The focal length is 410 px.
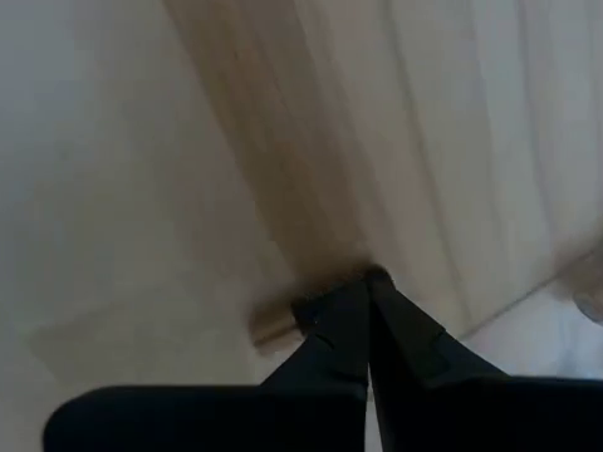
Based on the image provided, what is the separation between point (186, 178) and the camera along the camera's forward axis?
102mm

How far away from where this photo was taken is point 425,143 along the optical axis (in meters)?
0.114

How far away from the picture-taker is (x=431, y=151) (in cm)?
11.6

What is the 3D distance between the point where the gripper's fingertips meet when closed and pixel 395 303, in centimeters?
2.1

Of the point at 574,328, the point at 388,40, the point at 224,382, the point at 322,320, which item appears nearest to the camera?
the point at 322,320

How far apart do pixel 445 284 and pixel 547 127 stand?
0.058 m

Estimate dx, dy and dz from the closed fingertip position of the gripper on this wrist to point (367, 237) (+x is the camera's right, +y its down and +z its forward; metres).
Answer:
(0.004, -0.016, 0.011)

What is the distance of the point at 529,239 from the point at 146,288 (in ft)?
0.392

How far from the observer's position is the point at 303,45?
9.9 cm

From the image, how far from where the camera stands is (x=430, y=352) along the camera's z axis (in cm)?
6.6

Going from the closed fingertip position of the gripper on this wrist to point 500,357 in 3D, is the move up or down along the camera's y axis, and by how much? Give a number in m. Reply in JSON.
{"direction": "down", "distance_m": 0.029}

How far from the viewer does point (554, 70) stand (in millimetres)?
117

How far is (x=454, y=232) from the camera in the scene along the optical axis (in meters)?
0.126

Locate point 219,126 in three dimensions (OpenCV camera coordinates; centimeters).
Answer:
(-2.0, -2.4, 10.0)

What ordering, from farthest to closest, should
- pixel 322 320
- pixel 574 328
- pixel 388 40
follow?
pixel 574 328 → pixel 388 40 → pixel 322 320

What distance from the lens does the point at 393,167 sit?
0.114 metres

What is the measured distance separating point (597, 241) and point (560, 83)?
0.060 m

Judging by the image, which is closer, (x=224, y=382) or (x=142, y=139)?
(x=142, y=139)

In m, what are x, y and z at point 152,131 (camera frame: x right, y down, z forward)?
(-0.035, -0.022, 0.097)

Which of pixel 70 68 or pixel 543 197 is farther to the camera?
pixel 543 197

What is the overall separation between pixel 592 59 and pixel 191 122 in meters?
0.118

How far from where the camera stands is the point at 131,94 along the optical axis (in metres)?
0.093

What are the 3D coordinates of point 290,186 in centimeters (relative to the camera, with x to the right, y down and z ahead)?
(-0.3, -1.0, 10.9)

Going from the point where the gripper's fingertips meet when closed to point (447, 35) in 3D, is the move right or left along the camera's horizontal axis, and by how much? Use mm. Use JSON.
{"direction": "right", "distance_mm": 24}

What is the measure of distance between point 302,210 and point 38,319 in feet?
0.236

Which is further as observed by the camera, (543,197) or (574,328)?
(574,328)
